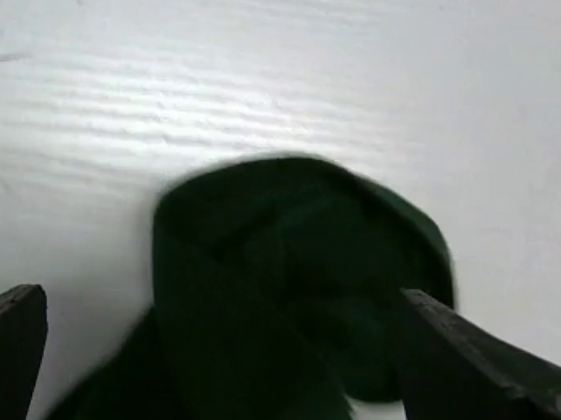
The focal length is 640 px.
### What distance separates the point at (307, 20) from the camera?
The depth of the point at (307, 20) is 23.4 centimeters.

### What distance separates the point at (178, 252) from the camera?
The depth of the point at (178, 252) is 22.4 centimeters.

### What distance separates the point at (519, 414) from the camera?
The depth of the point at (519, 414) is 8.2 centimeters.

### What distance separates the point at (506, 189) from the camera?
The depth of the point at (506, 189) is 24.9 centimeters.

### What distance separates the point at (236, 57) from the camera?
The depth of the point at (236, 57) is 23.0 centimeters.

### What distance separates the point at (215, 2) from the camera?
The depth of the point at (215, 2) is 22.8 centimeters.

